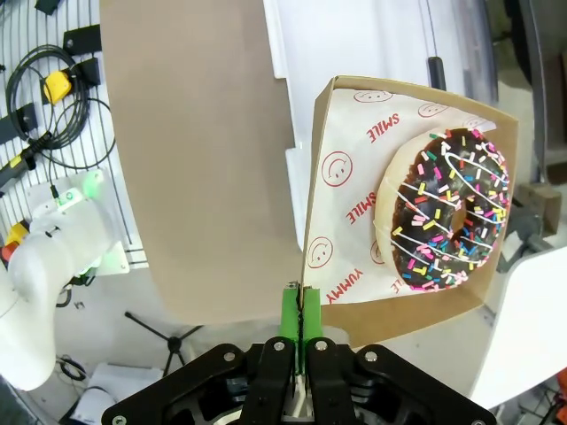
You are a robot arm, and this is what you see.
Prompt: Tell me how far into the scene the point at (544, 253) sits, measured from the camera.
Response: 61.6 centimetres

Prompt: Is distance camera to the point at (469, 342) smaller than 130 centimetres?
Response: no

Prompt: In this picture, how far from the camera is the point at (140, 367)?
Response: 175.6 centimetres

